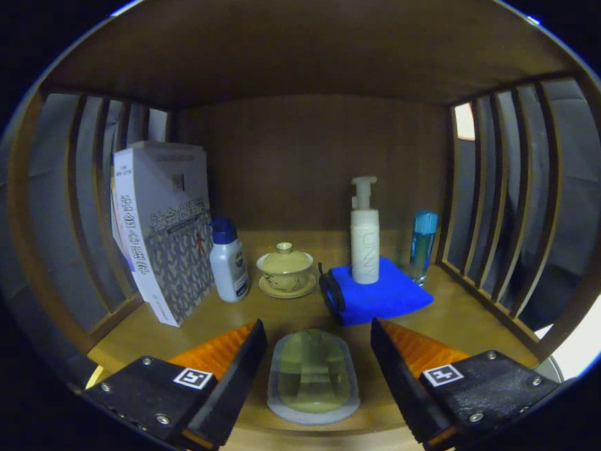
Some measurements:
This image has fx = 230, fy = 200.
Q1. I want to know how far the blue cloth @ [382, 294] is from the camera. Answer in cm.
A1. 28.4 centimetres

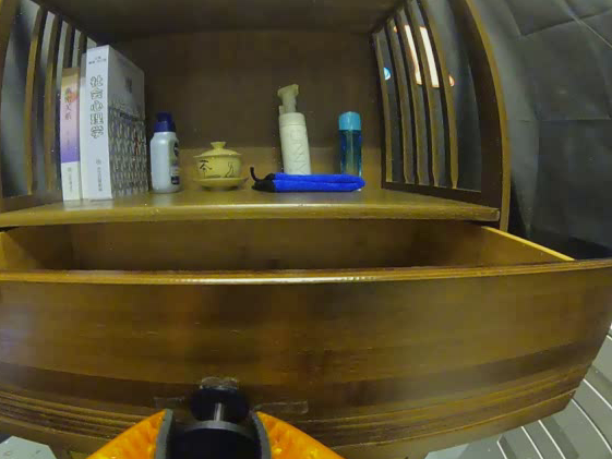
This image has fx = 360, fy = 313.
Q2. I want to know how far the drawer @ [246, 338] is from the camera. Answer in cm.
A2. 13.9 centimetres

